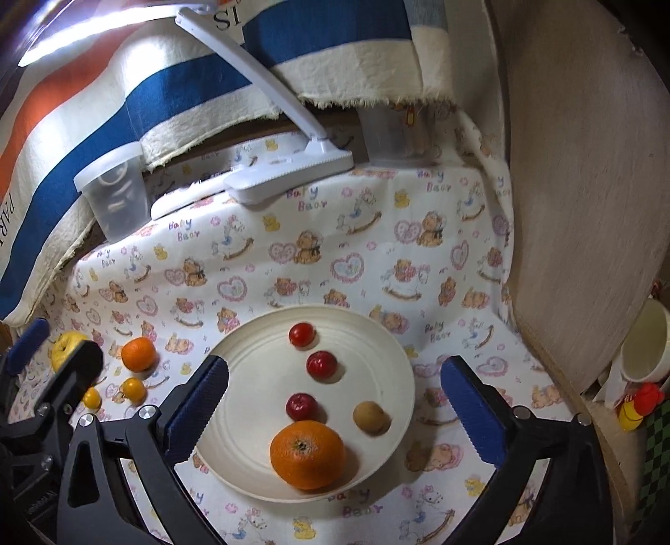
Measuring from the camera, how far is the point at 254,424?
0.612 feet

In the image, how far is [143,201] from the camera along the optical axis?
0.25m

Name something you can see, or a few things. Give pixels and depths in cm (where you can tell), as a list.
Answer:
- small brown fruit (371,417): 16.6 cm
- cream plate (251,369): 23.7 cm
- wooden board (586,189)
- cream cup (645,344)

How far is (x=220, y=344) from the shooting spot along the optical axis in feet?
0.79

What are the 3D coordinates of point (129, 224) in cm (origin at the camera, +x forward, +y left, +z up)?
(23.5, 25.2, 7.2)

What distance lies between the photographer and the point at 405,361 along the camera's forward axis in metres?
0.20

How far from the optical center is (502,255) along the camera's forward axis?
258 millimetres

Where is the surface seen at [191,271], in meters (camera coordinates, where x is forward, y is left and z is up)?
(0.256, 0.160, 0.012)

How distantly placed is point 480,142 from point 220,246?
0.30 metres

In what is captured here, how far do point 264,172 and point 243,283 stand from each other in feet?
0.40

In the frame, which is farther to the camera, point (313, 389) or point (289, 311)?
point (289, 311)

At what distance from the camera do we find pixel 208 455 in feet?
0.48

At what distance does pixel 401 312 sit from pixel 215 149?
1.050 feet

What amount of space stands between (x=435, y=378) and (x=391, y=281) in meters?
0.11

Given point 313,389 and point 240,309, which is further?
point 240,309

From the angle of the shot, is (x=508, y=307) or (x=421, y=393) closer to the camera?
(x=421, y=393)

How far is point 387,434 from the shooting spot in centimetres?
16.3

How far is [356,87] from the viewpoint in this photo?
0.16m
